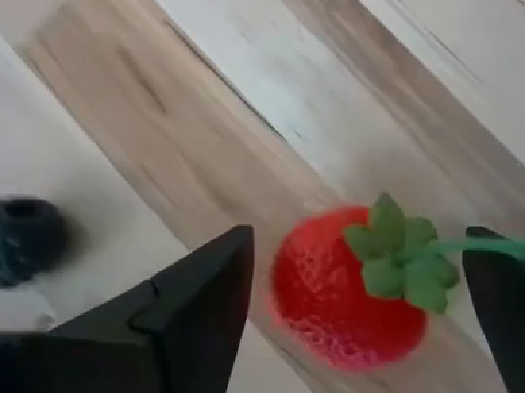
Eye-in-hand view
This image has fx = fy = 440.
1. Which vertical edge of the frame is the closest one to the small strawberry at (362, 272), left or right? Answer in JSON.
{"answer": "right"}
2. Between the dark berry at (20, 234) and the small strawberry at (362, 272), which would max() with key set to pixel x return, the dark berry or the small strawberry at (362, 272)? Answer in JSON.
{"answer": "the small strawberry"}
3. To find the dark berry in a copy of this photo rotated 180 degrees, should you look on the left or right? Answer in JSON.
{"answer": "right"}
